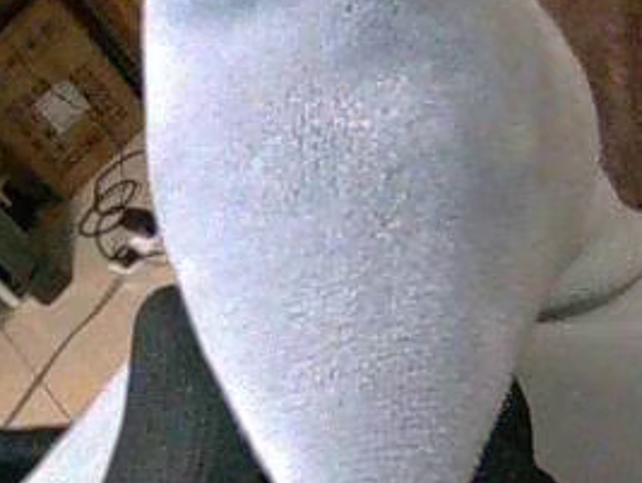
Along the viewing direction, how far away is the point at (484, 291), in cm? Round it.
That's 7 cm.
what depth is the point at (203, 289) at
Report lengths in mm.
Maybe 67 mm.
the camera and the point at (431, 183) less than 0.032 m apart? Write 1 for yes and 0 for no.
0
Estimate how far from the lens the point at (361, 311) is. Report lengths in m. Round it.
0.06 m.
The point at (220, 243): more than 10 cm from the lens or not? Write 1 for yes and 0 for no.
0
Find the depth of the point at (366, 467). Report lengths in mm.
Approximately 61 mm.
